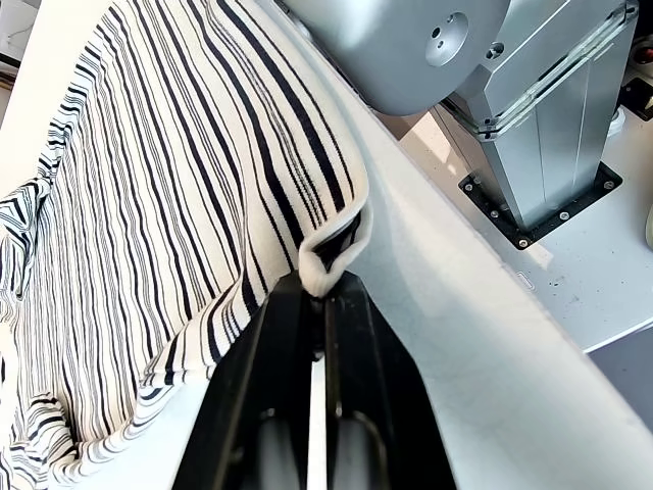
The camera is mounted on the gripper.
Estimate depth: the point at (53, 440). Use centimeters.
That's 22 cm.
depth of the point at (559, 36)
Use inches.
The point at (559, 36) sits about 8 in away.
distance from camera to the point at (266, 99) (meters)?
The depth is 0.12 m.
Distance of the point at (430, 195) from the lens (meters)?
Roughly 0.10 m from the viewpoint.
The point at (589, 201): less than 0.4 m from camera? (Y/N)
N.
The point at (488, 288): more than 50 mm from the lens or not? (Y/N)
Y.
